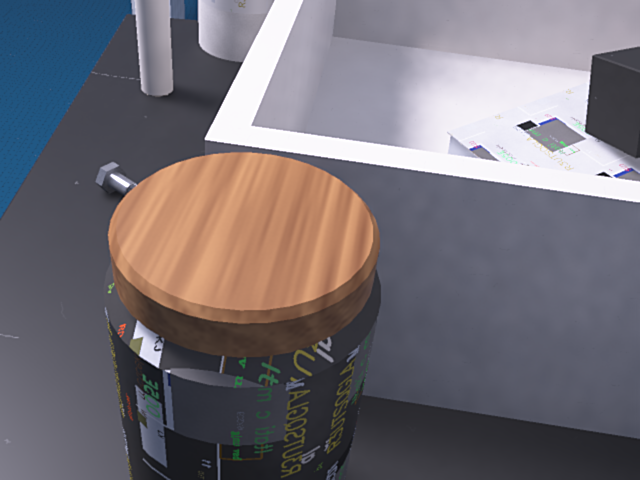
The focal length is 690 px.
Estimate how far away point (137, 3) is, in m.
0.46
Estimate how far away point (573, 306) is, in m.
0.26
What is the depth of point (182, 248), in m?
0.16
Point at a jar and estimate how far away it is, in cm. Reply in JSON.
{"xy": [241, 319], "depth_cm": 14.9}
